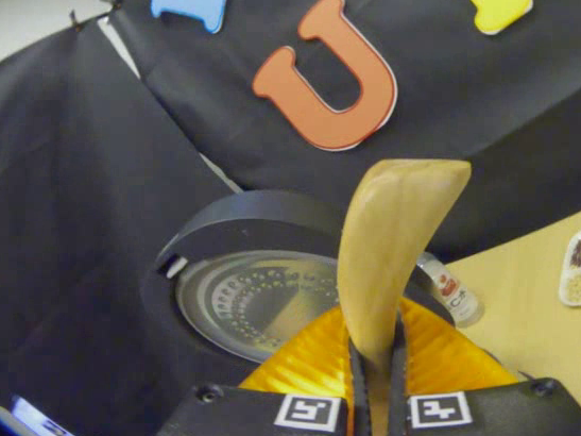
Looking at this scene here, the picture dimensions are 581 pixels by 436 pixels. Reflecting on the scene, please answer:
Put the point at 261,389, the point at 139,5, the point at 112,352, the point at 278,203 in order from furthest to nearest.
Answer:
the point at 139,5 → the point at 112,352 → the point at 278,203 → the point at 261,389

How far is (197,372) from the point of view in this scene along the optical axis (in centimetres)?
77.2

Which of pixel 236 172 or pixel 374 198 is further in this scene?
pixel 236 172

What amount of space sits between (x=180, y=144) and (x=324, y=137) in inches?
17.05

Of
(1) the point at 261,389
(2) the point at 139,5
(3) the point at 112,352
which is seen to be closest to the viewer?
(1) the point at 261,389

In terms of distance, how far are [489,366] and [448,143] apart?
0.59 meters

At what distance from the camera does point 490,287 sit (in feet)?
1.70

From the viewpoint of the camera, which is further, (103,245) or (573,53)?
(103,245)

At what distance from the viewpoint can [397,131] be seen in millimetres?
627

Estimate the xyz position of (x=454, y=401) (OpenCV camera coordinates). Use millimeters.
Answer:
(34, 52, 64)

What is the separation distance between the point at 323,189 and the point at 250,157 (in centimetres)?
22.2

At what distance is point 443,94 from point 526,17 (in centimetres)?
22.6

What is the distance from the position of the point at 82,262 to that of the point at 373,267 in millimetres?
878

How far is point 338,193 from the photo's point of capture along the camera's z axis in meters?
0.80

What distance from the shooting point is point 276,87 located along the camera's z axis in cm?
72.1

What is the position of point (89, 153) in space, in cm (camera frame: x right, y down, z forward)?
(-57.1, -16.8, 82.5)

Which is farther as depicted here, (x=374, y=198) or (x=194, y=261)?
(x=194, y=261)

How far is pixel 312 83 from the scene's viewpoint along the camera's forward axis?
2.190 feet

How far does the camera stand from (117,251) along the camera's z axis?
0.79 m

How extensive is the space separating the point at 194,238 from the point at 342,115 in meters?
0.56

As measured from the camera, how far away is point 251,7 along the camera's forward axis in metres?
0.64

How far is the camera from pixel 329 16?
0.56 m

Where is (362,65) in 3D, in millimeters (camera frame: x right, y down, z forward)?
(130, -329, 586)
